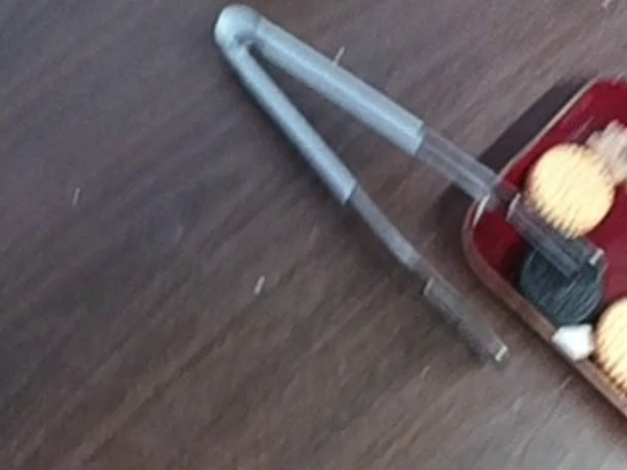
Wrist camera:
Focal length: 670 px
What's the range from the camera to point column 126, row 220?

33.8 centimetres

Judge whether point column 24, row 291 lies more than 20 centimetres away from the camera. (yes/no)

Yes

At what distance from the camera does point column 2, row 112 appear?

36.0 centimetres

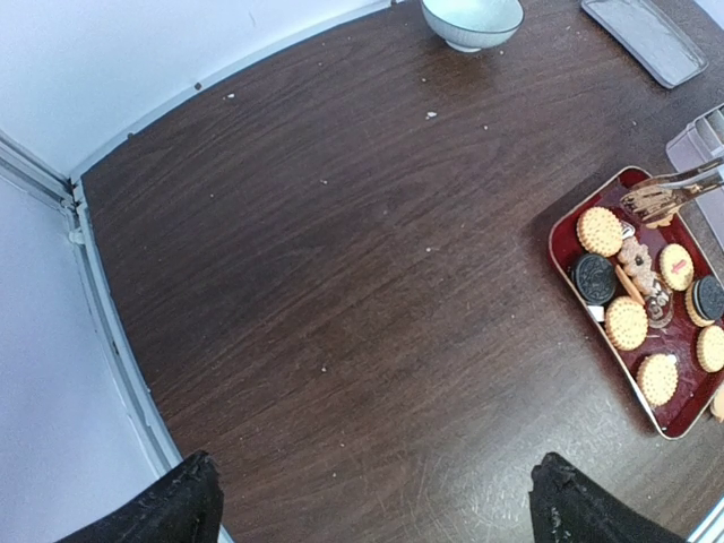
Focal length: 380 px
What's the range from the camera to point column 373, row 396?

29.0 centimetres

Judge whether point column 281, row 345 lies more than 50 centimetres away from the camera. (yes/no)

No

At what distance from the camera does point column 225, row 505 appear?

26.9 centimetres

